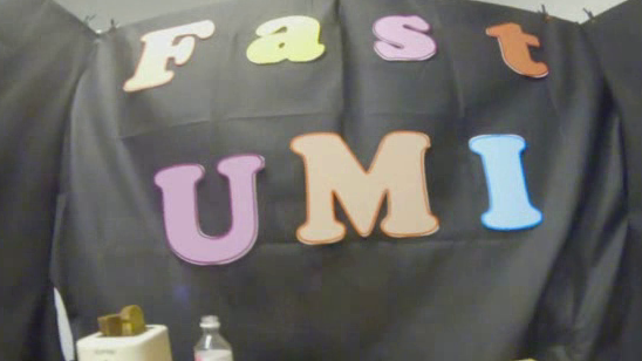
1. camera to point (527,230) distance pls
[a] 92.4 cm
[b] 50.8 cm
a
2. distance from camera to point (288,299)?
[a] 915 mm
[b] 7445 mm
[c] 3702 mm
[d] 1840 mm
a
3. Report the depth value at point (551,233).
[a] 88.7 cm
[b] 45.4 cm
a
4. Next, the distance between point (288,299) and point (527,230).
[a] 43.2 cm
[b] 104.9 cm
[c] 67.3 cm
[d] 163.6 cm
c
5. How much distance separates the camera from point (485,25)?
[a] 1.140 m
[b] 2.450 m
a
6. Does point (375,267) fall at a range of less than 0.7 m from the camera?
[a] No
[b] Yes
a
